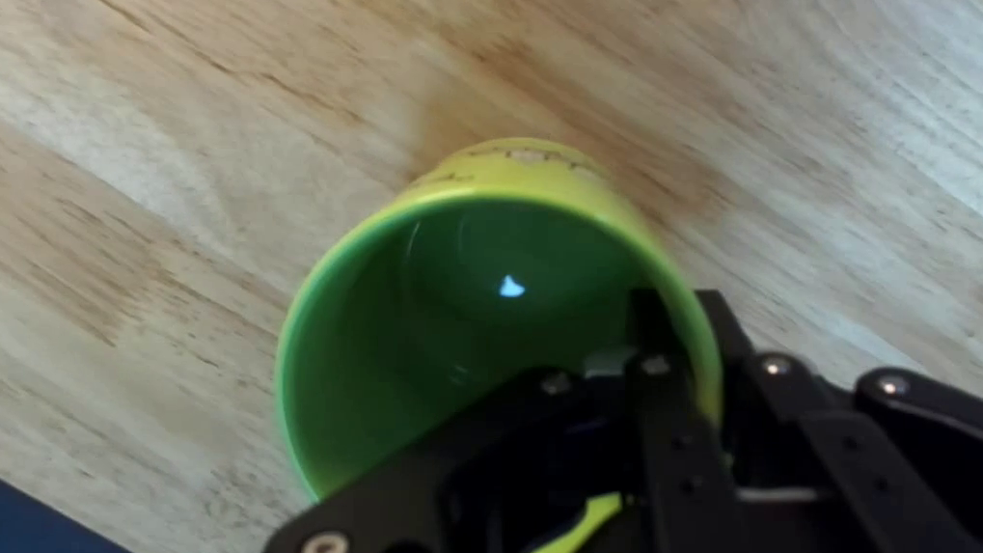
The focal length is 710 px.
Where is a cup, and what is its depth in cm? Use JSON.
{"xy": [468, 290], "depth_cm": 22.2}
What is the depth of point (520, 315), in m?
0.225
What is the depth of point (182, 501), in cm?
25.9
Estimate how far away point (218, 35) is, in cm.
22.2
